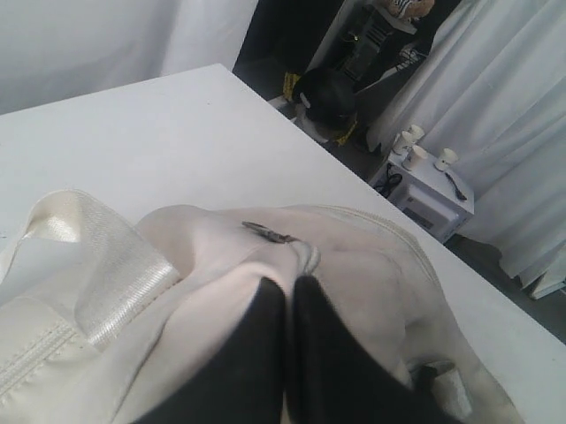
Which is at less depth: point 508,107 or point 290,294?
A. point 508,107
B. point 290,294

B

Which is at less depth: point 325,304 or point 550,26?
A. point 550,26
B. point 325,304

B

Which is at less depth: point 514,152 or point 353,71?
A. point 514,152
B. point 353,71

A

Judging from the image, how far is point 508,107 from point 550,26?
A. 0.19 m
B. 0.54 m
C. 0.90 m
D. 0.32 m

D

